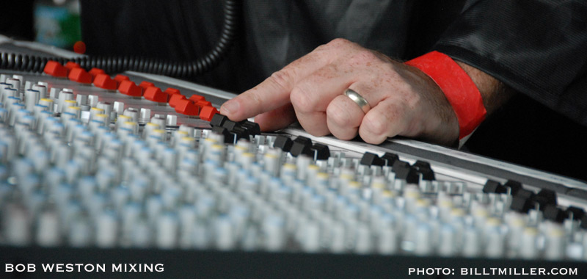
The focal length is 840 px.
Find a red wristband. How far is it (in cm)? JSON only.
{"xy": [454, 89], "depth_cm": 57.5}
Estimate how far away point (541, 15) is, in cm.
57.6
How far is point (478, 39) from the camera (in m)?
0.568
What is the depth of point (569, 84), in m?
0.571
